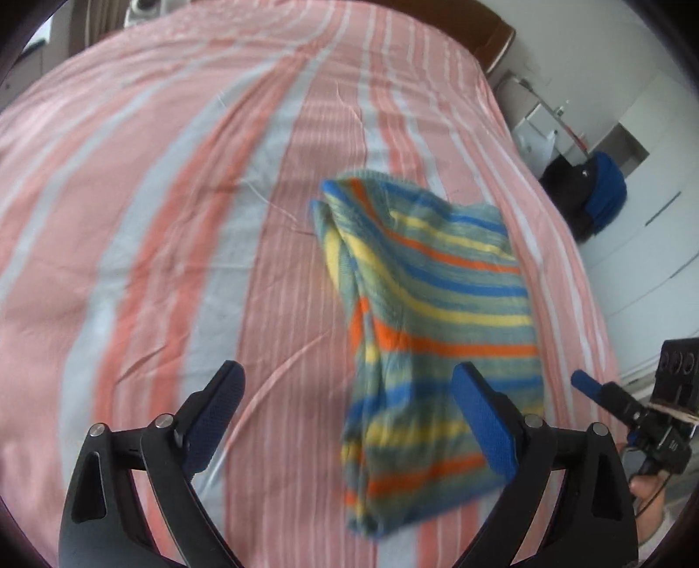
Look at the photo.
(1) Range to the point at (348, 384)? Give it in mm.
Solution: The camera sees the point at (348, 384) at a depth of 144 millimetres.
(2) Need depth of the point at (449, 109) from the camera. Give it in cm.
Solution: From where the picture was taken, the point at (449, 109) is about 54.1 centimetres away.
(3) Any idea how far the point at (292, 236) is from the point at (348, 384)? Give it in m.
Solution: Taking depth into account, the point at (292, 236) and the point at (348, 384) are 0.102 metres apart.
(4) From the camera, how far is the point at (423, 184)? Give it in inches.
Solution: The point at (423, 184) lies at roughly 10.9 inches from the camera.
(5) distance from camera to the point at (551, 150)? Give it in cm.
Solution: The point at (551, 150) has a depth from the camera of 108.9 centimetres.
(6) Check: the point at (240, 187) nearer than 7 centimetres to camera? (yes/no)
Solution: no
